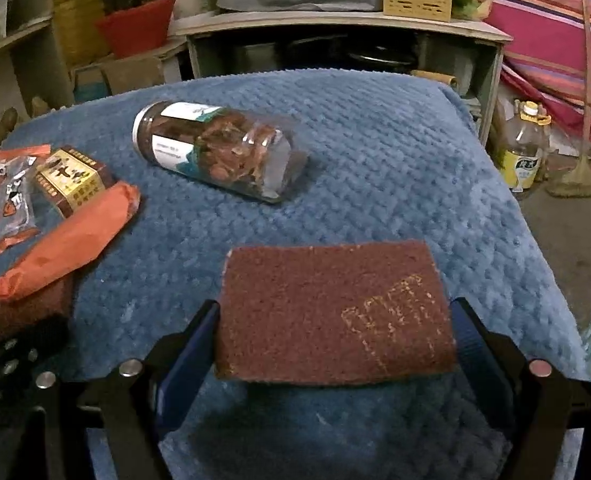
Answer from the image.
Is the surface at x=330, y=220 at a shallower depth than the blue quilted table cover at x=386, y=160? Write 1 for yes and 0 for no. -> 1
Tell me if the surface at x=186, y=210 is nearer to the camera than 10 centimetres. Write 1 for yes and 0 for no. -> 0
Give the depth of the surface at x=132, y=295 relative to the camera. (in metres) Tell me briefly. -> The surface at x=132, y=295 lies at roughly 0.174 metres from the camera.
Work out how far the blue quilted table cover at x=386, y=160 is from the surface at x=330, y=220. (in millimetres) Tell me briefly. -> From the blue quilted table cover at x=386, y=160 to the surface at x=330, y=220 it is 75 millimetres.
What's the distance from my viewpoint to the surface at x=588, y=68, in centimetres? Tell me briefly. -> The range from the camera to the surface at x=588, y=68 is 70.6 centimetres.
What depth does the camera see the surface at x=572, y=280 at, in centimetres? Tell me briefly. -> The camera sees the surface at x=572, y=280 at a depth of 67.4 centimetres.
